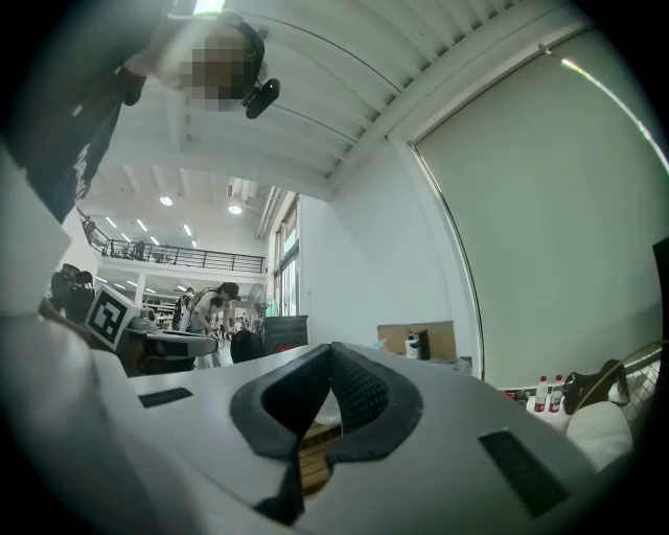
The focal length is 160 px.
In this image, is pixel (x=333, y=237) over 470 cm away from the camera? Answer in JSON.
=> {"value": false}
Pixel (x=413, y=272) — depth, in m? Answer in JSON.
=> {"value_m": 1.052}
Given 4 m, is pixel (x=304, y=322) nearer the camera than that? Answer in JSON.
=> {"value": true}
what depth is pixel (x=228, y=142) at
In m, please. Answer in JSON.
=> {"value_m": 1.377}
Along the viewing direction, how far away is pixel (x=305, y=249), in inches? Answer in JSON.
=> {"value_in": 111.5}
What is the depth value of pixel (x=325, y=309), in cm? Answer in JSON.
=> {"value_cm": 203.1}
